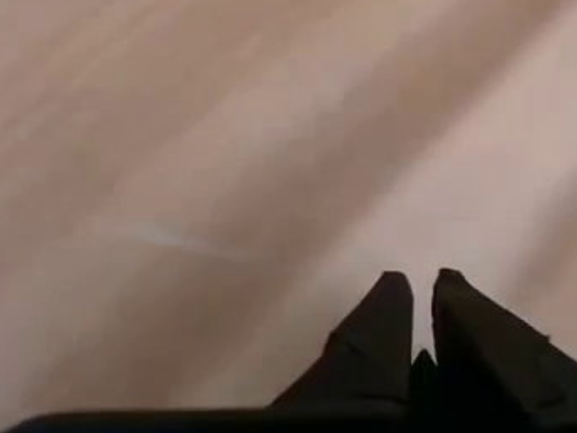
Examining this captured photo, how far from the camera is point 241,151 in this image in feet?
0.461

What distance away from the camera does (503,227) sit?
0.452 feet

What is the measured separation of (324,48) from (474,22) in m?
0.046

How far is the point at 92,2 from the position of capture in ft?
0.489

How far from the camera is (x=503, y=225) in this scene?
13.8 cm

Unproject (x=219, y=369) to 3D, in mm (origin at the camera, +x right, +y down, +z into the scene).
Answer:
(-15, 34, 128)

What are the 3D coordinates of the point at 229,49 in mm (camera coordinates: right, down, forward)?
(-15, -44, 147)

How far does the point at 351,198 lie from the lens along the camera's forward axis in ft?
0.454

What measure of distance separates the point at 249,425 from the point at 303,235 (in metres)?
0.101

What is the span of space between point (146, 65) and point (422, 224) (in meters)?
0.081

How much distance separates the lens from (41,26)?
14.7 cm

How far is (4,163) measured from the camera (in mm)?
138

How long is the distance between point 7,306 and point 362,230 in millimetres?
81

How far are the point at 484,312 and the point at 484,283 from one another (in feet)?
0.178

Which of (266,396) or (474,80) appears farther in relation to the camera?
(474,80)

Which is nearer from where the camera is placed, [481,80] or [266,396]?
[266,396]

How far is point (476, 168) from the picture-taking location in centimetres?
14.2

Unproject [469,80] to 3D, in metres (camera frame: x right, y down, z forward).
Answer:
(0.051, -0.038, 0.148)

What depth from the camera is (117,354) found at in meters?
0.128

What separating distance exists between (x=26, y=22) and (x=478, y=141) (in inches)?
4.73
